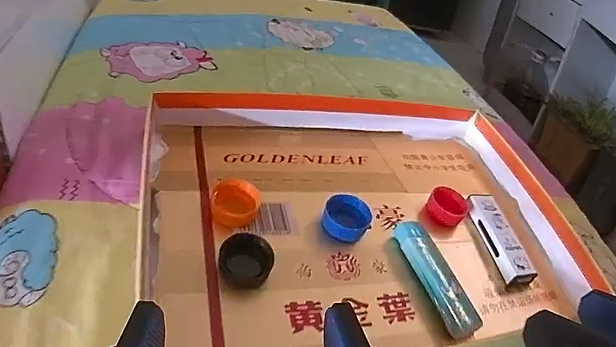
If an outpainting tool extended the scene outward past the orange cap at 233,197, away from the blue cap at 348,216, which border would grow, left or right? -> left
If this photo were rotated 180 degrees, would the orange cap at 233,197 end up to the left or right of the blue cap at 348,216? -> right
